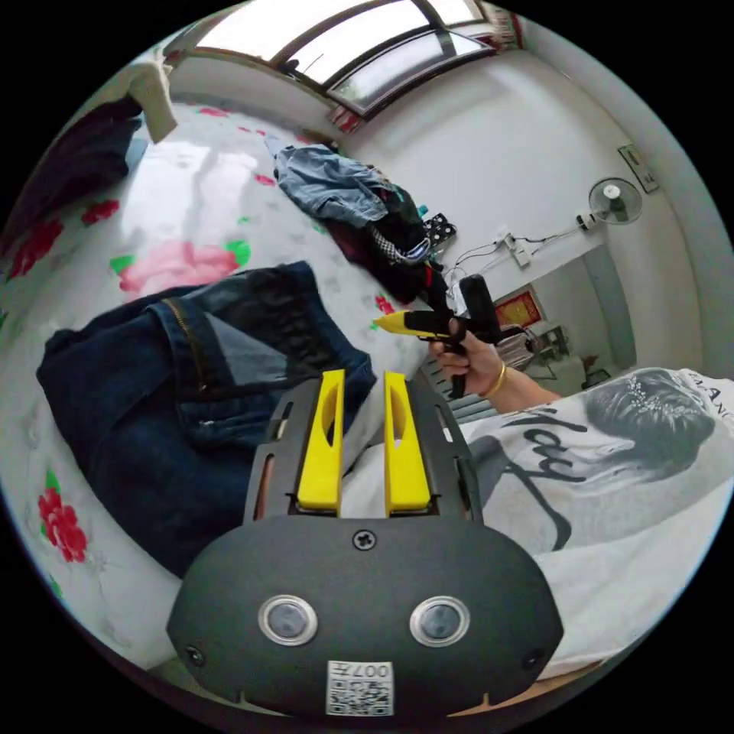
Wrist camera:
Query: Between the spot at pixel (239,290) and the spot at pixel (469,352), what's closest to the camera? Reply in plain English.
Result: The spot at pixel (239,290) is the nearer one.
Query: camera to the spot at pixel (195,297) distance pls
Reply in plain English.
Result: Approximately 19.3 centimetres.
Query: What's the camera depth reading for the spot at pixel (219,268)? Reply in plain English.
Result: 26.4 centimetres.
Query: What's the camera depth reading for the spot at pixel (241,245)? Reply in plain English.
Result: It's 31.3 centimetres away.
